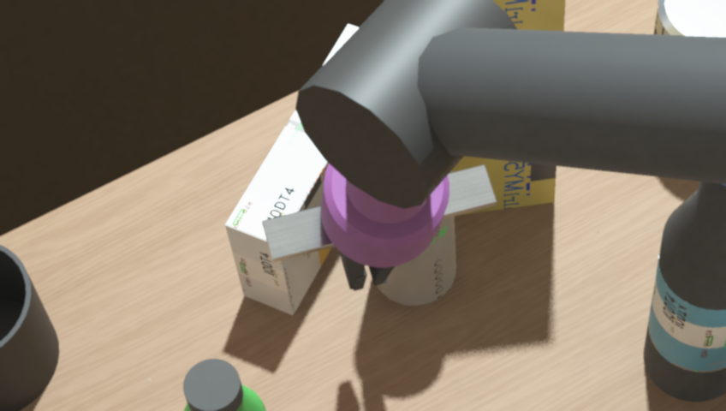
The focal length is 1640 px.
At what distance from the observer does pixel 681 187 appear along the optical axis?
1071 mm

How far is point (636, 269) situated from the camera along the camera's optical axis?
40.97 inches

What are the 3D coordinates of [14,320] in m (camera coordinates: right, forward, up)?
(-0.222, 1.047, -0.074)

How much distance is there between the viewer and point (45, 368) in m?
1.01

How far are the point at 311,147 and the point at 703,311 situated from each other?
26.0 centimetres

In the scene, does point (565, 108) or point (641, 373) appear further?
point (641, 373)

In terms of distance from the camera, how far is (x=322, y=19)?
1542 mm

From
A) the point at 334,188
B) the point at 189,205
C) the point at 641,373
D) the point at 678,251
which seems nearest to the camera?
the point at 334,188

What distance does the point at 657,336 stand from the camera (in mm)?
953

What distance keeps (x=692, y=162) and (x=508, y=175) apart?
0.47 m

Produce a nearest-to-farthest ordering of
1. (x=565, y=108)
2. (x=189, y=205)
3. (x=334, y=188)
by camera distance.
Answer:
(x=565, y=108) → (x=334, y=188) → (x=189, y=205)

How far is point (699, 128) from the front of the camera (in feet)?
1.84

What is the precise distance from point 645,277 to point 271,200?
0.24 metres

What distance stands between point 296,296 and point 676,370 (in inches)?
9.45

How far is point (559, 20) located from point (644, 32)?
0.25 meters

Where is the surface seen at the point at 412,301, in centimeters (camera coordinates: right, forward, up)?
(3.1, 102.8, -6.0)

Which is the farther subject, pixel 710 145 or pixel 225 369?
pixel 225 369

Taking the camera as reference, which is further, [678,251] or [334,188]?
[678,251]

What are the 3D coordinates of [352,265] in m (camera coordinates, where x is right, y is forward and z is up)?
(-0.006, 0.900, -0.033)

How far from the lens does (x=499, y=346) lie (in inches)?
40.08

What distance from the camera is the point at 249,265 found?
100.8 cm

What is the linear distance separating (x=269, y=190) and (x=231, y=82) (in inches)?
22.46

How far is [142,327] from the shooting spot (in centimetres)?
104.3
